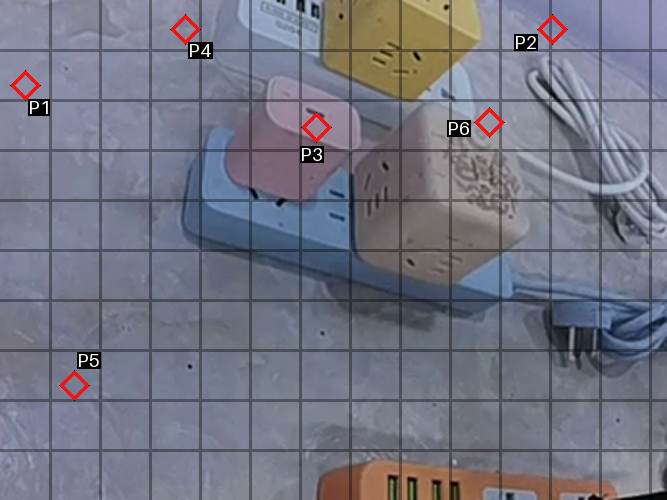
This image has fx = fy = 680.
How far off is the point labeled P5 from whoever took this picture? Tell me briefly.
23.7cm from the camera.

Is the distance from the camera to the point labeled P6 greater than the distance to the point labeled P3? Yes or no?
yes

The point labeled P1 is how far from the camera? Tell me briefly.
Around 27.9cm.

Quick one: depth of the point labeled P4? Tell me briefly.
About 34.6cm from the camera.

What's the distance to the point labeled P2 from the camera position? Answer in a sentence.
I'd say 64.1cm.

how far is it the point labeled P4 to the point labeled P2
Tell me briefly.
Roughly 43.5cm.

